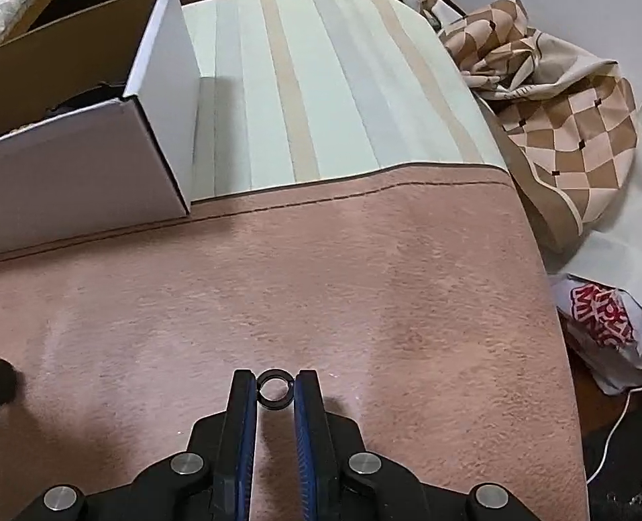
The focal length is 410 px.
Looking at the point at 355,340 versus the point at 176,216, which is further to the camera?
the point at 176,216

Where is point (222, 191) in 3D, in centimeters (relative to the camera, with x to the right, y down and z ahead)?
(-4.6, -3.3, 19.1)

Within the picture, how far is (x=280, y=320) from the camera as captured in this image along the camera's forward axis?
0.514 feet

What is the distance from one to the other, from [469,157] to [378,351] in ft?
0.372

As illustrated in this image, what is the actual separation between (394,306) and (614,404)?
61.8cm

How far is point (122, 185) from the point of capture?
0.515 feet

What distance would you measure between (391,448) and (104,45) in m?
0.261

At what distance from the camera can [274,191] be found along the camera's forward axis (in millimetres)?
189

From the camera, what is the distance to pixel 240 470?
0.073 metres

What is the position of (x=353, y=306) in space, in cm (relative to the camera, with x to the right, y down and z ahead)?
(1.2, 1.7, 15.9)

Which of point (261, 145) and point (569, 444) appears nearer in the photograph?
point (569, 444)

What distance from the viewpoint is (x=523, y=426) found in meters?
0.133

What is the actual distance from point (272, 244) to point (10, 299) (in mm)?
136

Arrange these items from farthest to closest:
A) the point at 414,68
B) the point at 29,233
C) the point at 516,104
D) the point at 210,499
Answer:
the point at 516,104
the point at 414,68
the point at 29,233
the point at 210,499

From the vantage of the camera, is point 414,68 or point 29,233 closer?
point 29,233

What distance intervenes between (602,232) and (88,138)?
62.8 centimetres

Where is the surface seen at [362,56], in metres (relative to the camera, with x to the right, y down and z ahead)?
(0.029, -0.131, 0.243)

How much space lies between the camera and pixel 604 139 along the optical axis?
49.5 cm

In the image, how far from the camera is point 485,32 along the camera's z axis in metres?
0.537

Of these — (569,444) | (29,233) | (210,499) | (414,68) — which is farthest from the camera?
(414,68)

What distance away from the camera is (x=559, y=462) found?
0.410ft

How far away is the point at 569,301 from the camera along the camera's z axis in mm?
502

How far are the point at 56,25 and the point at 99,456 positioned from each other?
0.237 m
